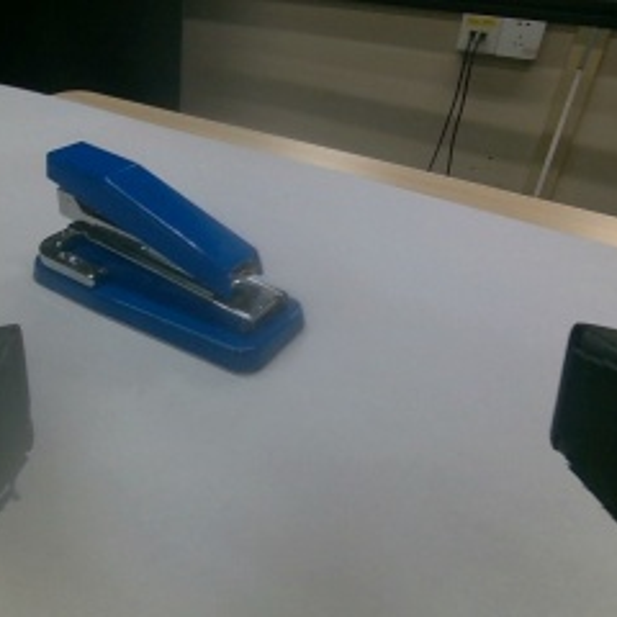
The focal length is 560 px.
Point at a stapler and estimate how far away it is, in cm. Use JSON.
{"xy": [145, 260], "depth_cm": 24.8}
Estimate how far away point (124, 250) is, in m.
0.254
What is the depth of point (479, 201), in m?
0.424
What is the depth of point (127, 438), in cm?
19.5
